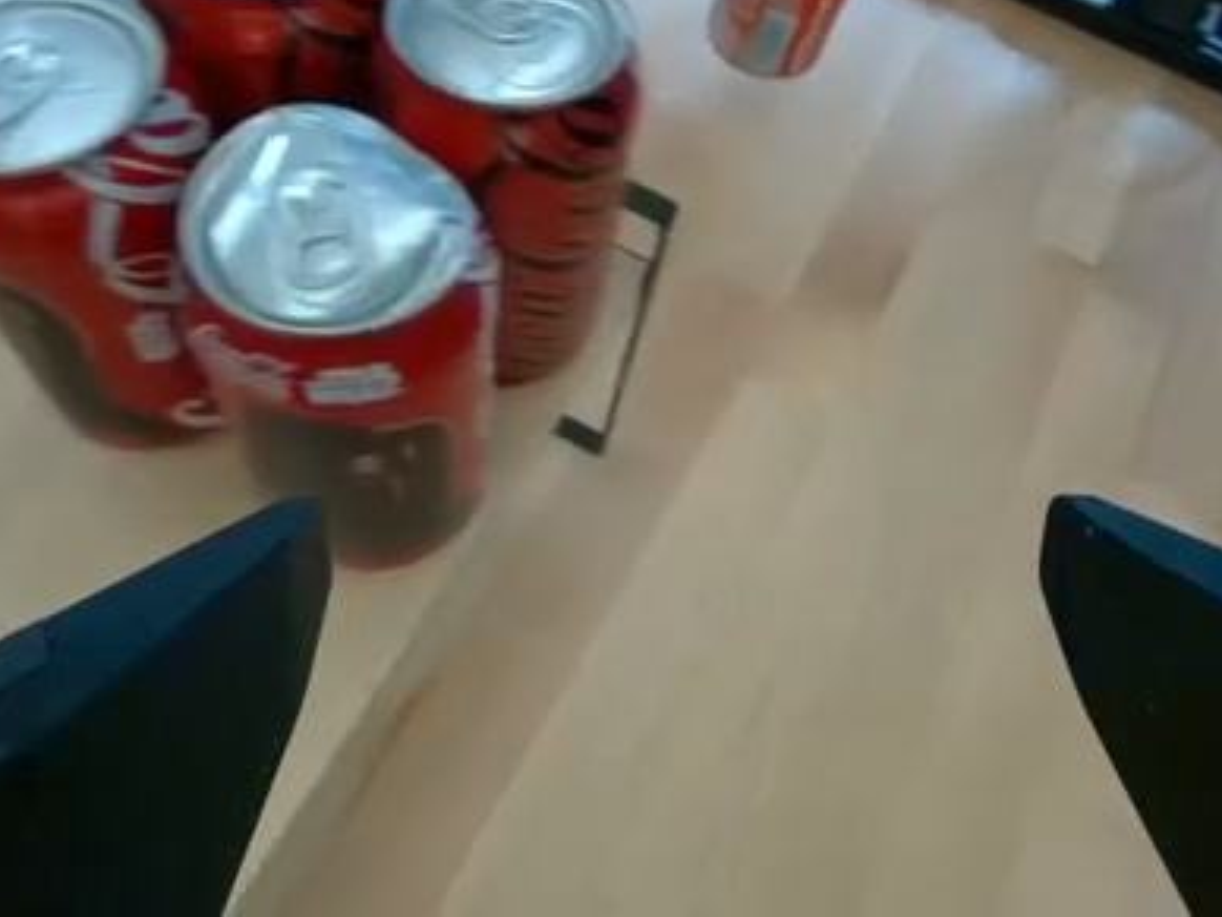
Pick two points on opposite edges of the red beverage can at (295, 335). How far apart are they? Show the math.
Actual size ≈ 5.7 cm
Edges: (187, 335), (486, 335)
Size in the image = 486 − 187 = 299 px
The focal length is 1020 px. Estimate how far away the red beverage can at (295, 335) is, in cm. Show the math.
Depth = focal length × actual size ÷ size in the image = 1020 × 5.7 ÷ 299 = 19.4 cm
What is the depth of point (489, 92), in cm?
21.7
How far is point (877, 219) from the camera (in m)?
0.56
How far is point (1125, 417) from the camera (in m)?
0.52
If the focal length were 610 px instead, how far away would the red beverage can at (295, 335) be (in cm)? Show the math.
Depth = focal length × actual size ÷ size in the image = 610 × 5.7 ÷ 299 = 11.6 cm
